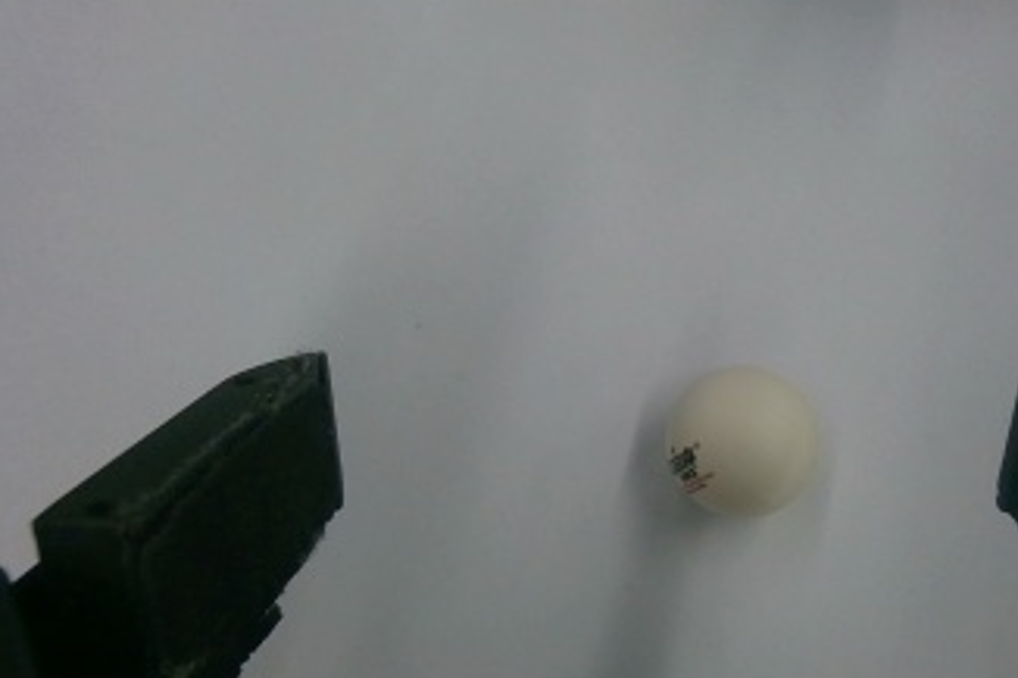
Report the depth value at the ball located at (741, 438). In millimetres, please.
About 169 mm

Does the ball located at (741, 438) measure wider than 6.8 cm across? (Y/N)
N

